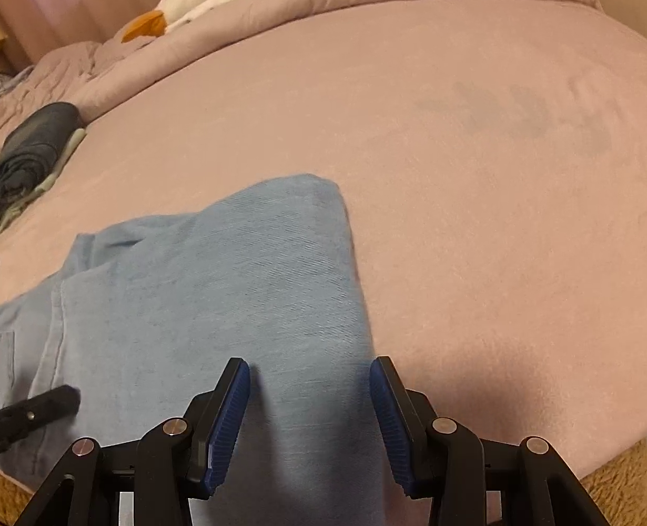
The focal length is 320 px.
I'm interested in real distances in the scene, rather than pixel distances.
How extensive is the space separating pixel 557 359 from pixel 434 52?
313mm

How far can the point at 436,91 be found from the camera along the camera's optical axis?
0.749 ft

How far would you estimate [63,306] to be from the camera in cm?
18.6

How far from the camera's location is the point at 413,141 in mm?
199

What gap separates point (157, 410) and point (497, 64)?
0.384m

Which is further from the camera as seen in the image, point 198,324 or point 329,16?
point 329,16

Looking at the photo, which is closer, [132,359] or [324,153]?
[132,359]

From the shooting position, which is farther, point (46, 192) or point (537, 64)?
point (46, 192)

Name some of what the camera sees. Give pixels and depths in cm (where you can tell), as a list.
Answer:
- brown rug (620,489)
- pink bed sheet (498,210): 15.2 cm

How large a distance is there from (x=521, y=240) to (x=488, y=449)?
0.359ft

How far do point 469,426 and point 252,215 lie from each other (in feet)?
0.465

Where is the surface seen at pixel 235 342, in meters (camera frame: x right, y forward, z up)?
(-0.039, 0.138, -0.035)

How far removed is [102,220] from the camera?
0.262 meters

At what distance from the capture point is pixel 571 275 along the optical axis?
12.1 cm

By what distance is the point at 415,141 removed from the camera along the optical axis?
0.198 m

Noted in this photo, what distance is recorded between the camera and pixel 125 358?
150 mm

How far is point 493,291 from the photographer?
0.425ft

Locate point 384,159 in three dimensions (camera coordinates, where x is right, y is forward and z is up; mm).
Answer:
(39, 196, 66)
